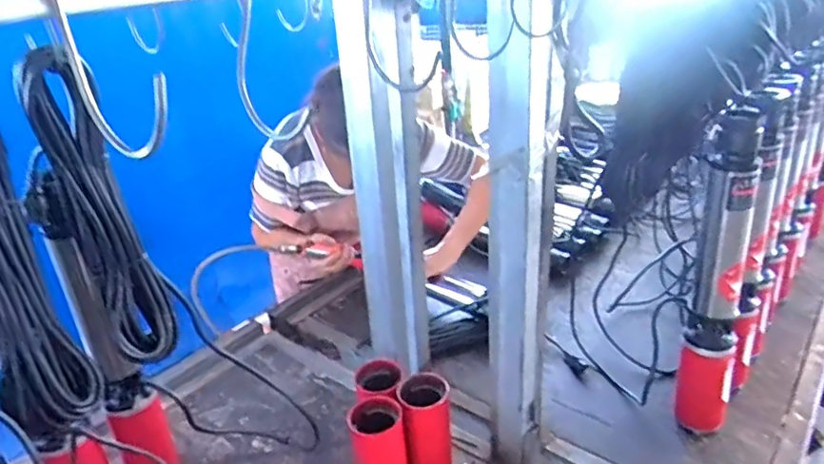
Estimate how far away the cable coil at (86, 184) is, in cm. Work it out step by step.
Endpoints: (32, 48), (162, 360)
Physical span: about 35.1 cm
Span in pixels = sqrt((162 - 32)^2 + (360 - 48)^2) = 338 px
Focal length: about 570 px
Distance = focal length * physical span / span in pixels = 570 * 35.1 / 338 = 59.2 cm
